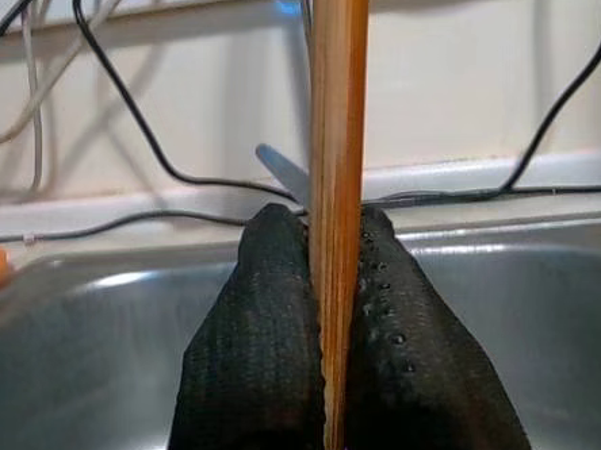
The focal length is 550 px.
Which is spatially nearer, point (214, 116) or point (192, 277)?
point (192, 277)

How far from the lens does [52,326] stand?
1.367 ft

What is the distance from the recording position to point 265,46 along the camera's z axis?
47.0 cm

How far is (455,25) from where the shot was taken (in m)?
0.449

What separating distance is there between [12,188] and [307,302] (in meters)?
0.557

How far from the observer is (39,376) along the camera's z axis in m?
0.412

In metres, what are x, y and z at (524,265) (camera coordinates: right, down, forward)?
(0.157, 0.028, 0.389)

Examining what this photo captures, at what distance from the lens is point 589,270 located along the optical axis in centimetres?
36.4

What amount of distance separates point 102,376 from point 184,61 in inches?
11.03

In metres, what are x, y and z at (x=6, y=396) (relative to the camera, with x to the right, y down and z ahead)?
(-0.210, 0.122, 0.385)

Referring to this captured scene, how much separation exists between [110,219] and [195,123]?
129mm

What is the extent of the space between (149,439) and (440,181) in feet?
1.097

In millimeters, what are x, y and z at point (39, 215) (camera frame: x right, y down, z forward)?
(-261, -10, 533)

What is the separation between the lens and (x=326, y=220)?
6.8 cm

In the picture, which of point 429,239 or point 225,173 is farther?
point 225,173

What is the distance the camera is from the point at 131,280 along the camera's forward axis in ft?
1.427

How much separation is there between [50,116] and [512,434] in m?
0.538

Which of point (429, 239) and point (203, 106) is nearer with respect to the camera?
point (429, 239)

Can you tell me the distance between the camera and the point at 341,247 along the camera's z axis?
0.227 ft

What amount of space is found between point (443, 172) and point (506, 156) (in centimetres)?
5.8

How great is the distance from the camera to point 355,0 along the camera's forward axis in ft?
0.226
